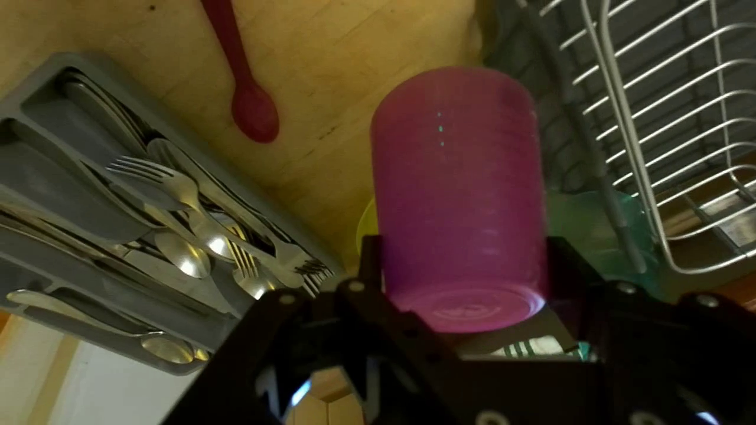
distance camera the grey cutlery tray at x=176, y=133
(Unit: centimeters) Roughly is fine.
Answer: 29 cm or so.
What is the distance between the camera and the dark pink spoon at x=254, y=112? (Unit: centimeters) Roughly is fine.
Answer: That's 33 cm.
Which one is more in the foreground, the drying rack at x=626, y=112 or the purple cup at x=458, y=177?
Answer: That would be the purple cup.
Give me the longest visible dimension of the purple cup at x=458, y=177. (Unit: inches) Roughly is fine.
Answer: Approximately 4 in.
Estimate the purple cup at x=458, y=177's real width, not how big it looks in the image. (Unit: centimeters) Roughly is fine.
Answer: I'd estimate 6 cm.
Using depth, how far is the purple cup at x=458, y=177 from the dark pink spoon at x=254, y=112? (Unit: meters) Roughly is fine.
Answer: Close to 0.23 m.
